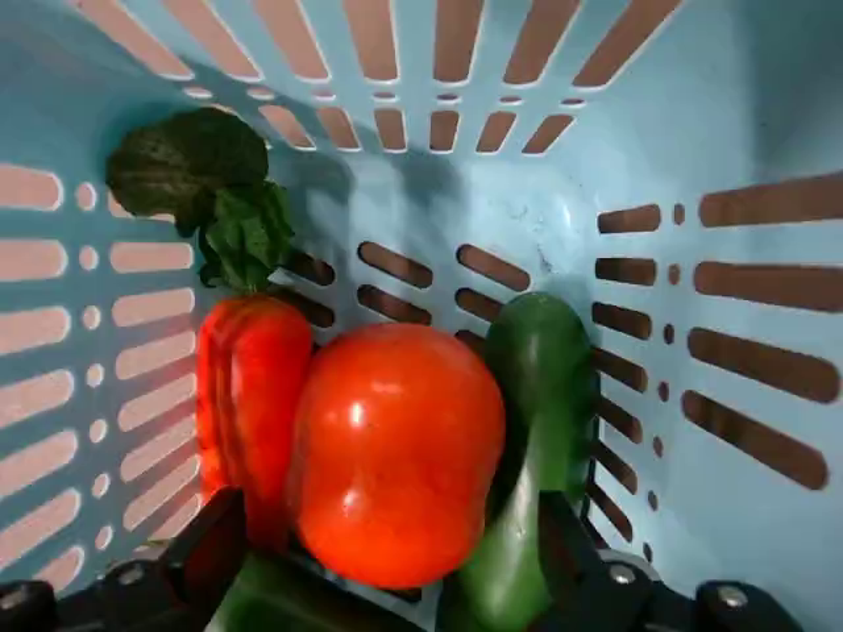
The basket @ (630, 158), relative to the gripper: left side or right side? Tell me briefly.
Hmm, right.

Is the basket still farther away than 1 centimetre along the line the tool tip is pointing?
yep

Say how the jaws should travel, in their own frame, to arrive at the green vegetable @ (536, 341). In cm, please. Round it. Tell me briefly.
Approximately 5 centimetres right, 4 centimetres up and 3 centimetres forward.

State the distance between the gripper fingertips and the tomato @ (399, 418). In cm, please. Round it. Tell me briefly.
roughly 3 centimetres

